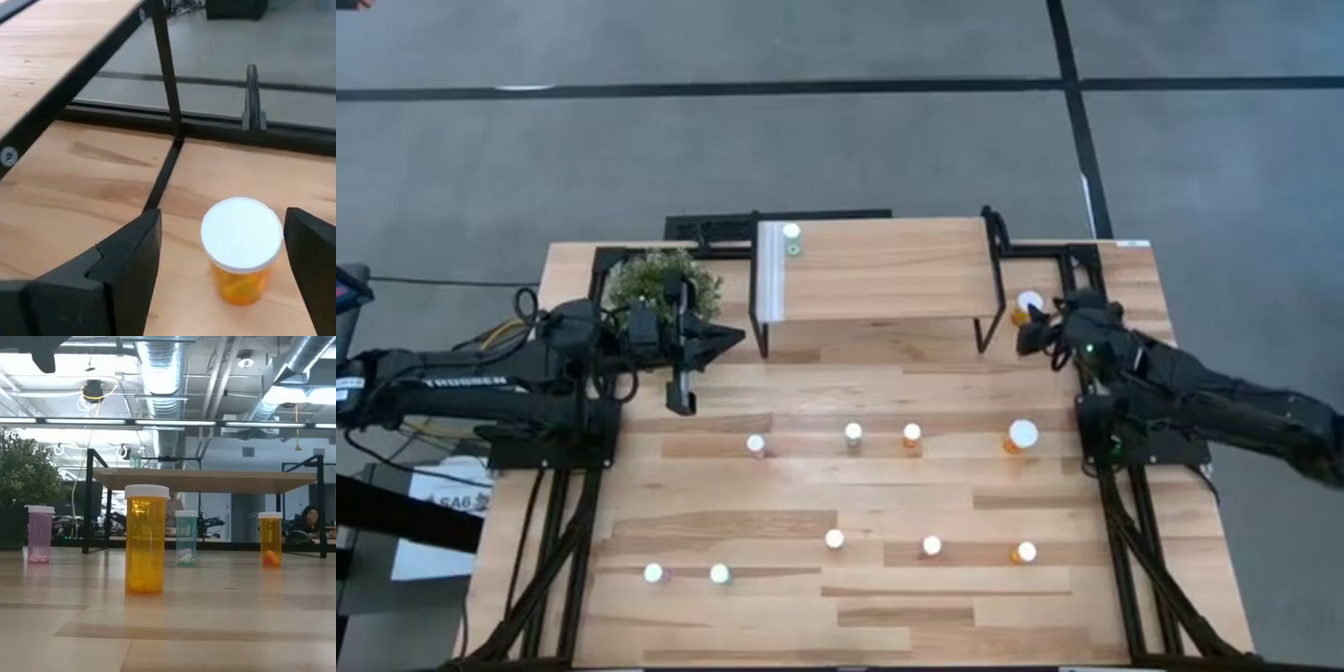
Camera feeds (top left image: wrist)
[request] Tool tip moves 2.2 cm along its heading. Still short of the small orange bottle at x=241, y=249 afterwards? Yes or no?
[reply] yes
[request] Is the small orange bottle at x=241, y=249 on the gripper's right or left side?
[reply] From what I can see, right.
